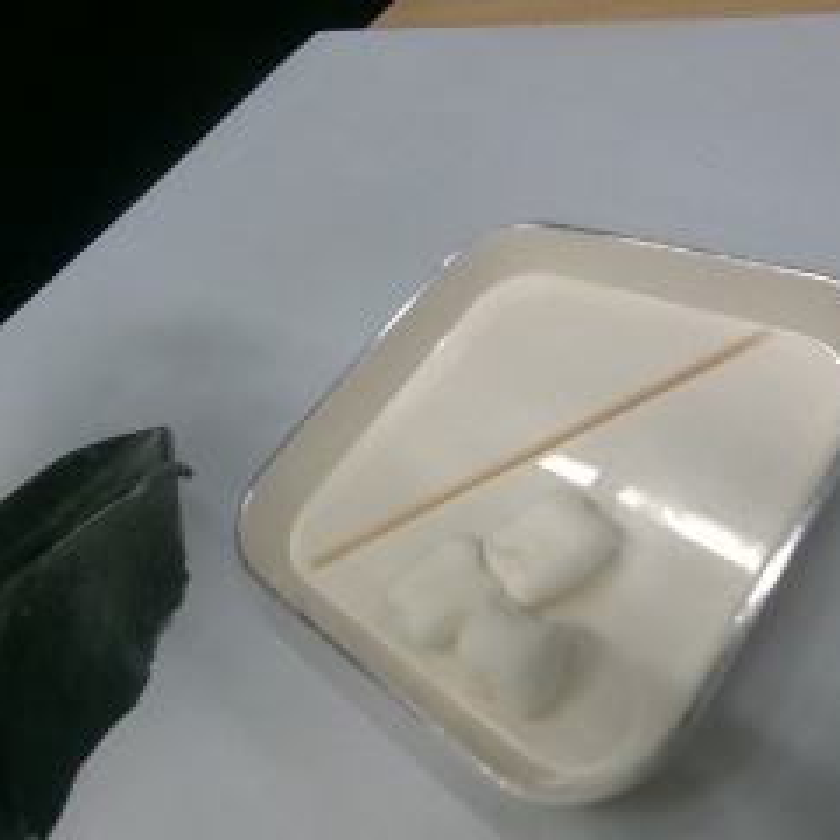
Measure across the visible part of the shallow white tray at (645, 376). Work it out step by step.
Actual size ~ 15.0 cm
Edges: (401, 697), (729, 261)
Size in the image = sqrt((729 - 401)**2 + (697 - 261)**2) = 546 px
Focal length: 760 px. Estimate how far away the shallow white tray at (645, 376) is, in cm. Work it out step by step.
Depth = focal length * actual size / size in the image = 760 * 15.0 / 546 = 20.9 cm
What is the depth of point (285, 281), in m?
0.347
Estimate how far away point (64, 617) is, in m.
0.068
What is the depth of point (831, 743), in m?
0.153
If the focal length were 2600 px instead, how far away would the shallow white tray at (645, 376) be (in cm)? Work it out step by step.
Depth = focal length * actual size / size in the image = 2600 * 15.0 / 546 = 71.4 cm
